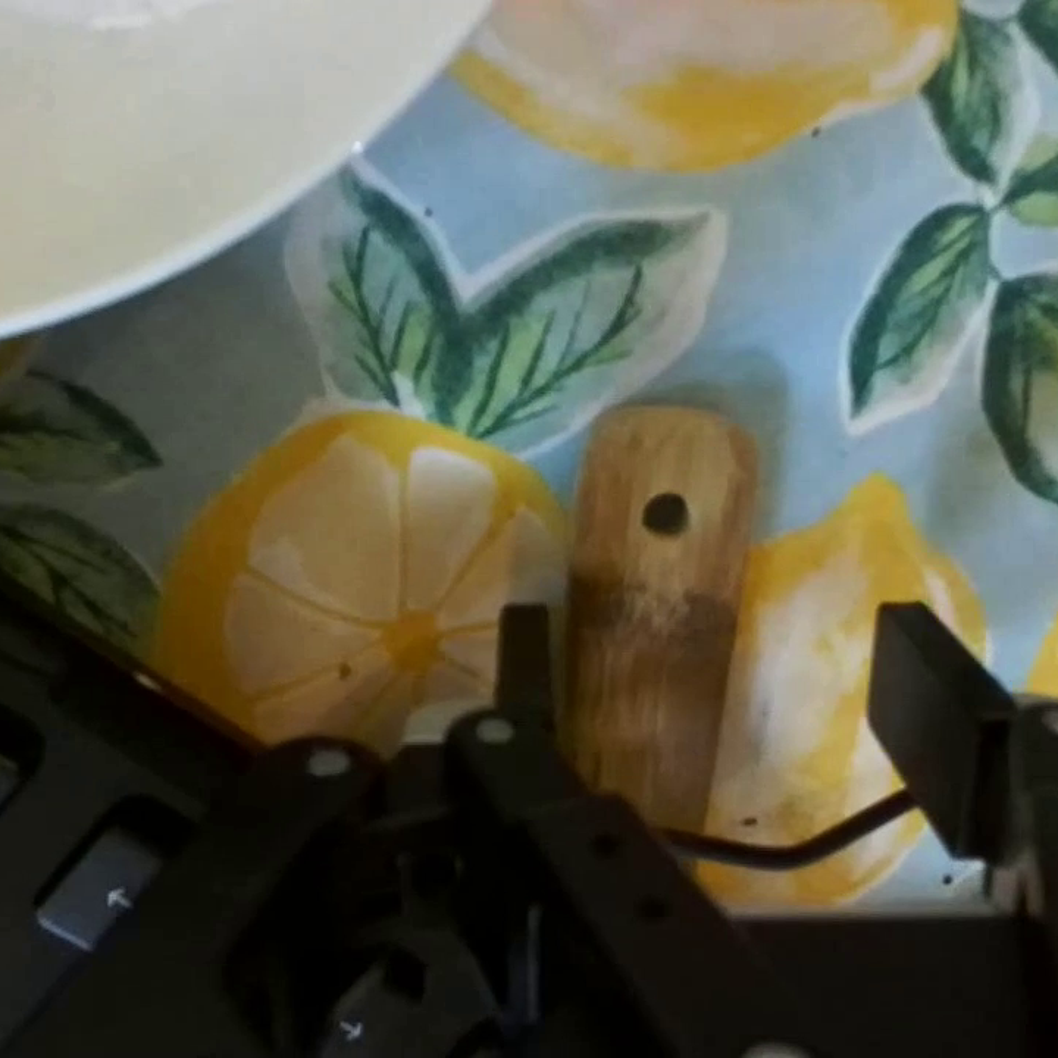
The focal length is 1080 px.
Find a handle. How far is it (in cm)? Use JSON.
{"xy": [669, 468], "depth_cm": 16.3}
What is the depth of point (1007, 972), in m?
0.088
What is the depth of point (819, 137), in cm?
15.5
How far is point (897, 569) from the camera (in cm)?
17.7
